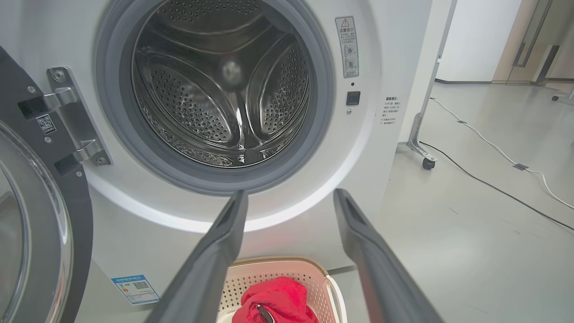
farther from lens, pixel [278, 168] or pixel [324, 19]:
pixel [278, 168]
d(pixel [149, 157], pixel [359, 12]):
36.5 centimetres
pixel [149, 157] depth value:
33.4 centimetres
